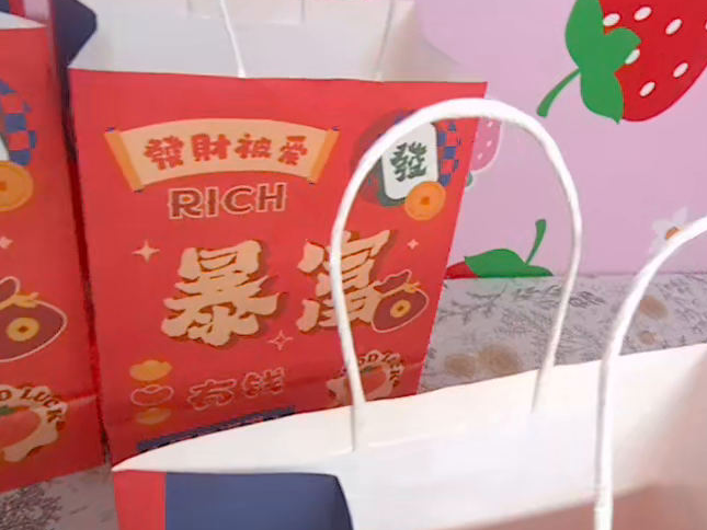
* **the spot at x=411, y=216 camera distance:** 44.8 cm
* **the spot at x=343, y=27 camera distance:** 46.9 cm
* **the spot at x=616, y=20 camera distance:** 61.0 cm
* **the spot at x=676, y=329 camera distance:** 69.7 cm
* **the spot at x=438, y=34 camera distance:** 59.0 cm
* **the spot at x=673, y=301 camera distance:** 73.5 cm
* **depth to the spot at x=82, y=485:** 51.0 cm
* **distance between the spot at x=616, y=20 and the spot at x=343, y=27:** 27.6 cm
